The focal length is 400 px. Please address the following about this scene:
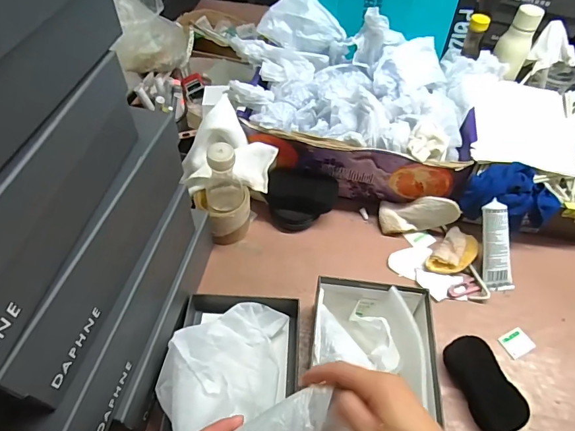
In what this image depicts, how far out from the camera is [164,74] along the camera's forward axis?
0.812 meters

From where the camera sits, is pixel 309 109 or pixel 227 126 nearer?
pixel 227 126

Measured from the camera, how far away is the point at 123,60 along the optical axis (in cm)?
75.2

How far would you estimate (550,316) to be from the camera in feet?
2.042

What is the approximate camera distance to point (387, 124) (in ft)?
2.210

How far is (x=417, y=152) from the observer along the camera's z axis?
0.628m

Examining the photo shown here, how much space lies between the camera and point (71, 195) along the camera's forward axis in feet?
1.048

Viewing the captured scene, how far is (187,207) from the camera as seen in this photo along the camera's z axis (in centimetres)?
53.2

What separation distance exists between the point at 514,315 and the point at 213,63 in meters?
0.744

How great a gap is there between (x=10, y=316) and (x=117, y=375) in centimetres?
17.8

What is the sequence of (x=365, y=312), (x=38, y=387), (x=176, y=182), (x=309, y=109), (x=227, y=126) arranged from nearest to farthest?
(x=38, y=387) < (x=176, y=182) < (x=365, y=312) < (x=227, y=126) < (x=309, y=109)

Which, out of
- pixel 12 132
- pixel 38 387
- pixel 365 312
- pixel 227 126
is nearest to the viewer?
pixel 12 132

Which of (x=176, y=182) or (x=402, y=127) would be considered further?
(x=402, y=127)

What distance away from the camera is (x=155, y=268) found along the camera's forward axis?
1.529 feet

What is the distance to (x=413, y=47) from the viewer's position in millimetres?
732

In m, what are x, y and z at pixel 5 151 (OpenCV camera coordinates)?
(-0.178, -0.040, 0.256)

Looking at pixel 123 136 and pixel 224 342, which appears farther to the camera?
pixel 224 342

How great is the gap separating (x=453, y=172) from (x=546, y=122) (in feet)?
0.959

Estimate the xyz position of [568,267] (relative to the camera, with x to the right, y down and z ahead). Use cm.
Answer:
(48.1, 8.9, 66.4)

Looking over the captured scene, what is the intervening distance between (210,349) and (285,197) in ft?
0.969

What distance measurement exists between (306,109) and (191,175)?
0.779 feet

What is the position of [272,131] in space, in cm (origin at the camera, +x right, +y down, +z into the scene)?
(-2.5, -13.9, 65.9)

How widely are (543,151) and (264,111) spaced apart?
0.512 m
